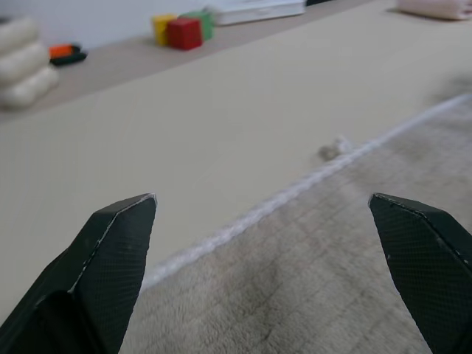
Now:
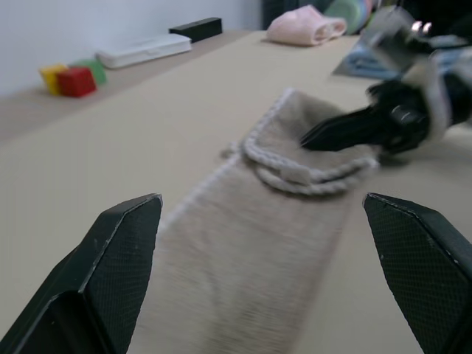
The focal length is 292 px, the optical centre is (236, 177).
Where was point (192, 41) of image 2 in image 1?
[307, 4]
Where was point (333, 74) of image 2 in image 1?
out of view
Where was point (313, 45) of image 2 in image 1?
[458, 19]
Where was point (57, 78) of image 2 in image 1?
[166, 27]
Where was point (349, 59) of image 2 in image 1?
out of view
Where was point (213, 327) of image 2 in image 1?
out of view
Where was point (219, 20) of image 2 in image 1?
out of view
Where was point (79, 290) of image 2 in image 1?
on the gripper
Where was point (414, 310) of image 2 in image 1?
on the gripper
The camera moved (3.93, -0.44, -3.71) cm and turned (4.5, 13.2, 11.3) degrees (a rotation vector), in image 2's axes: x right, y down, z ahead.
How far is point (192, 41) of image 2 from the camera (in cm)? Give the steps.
Same point in image 1: (307, 4)
Lens distortion: small
Without the rotation = (307, 4) rotated by (-4.5, -13.2, -11.3) degrees = (206, 33)
Disparity in x = 206 - 192 = 14 px
Pixels from centre = 206 - 236 = -30 px
Depth = (focal length * move right - pixels from centre * move ahead) / disparity = (292 * 3.93 - (-30) * (-3.71)) / 14 = (1147.56 - 111.3) / 14 = 1036.26 / 14 = 74.0 cm
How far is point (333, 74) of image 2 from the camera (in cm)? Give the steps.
Same point in image 1: out of view, so can't triangulate
Depth by eye ≈ 48.1 cm
